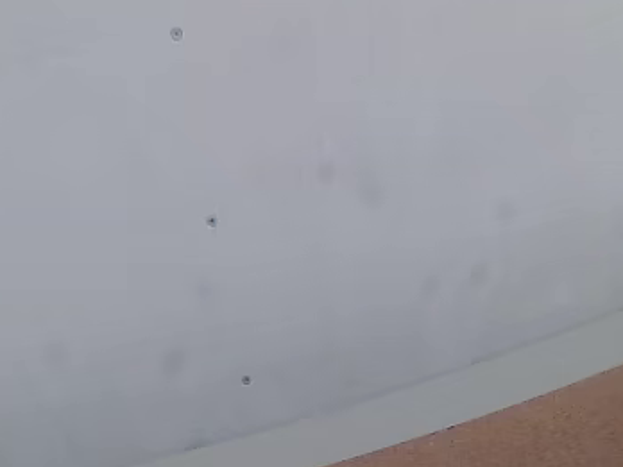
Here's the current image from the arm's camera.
- What depth would a depth sensor at the camera report for the point at (435, 84) (cm)? Roughly is fine.
= 75
- What's the depth to the point at (122, 287) (cm)? Roughly is fine.
= 73
- How far does the point at (233, 380) lie from the point of view of this shot (cm)? Roughly is fine.
= 79
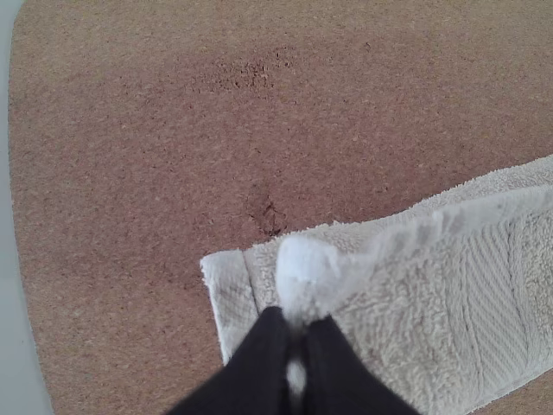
- What depth would a depth sensor at the camera report for the point at (479, 121) (cm)? Roughly is fine.
= 23
- What's the depth to the point at (182, 270) (cm)? Roughly is fine.
= 19
- How far does the point at (92, 279) lie from the point of view of this shot (cm)? Roughly is fine.
= 19
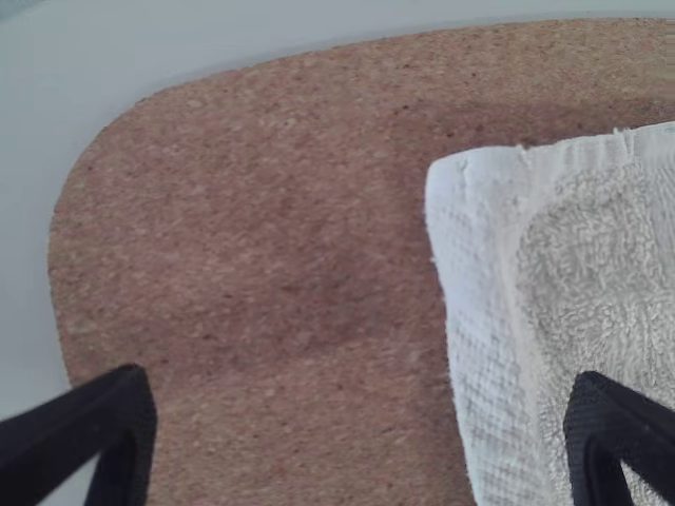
- What depth would a depth sensor at the camera report for the towel seen at (601, 242) (cm)? Roughly is fine.
= 13
- What's the depth to the point at (104, 329) (cm)? Roughly is fine.
= 12
- How far does the point at (268, 352) lie from the point of view of this shot (cm)? Roughly is fine.
= 12
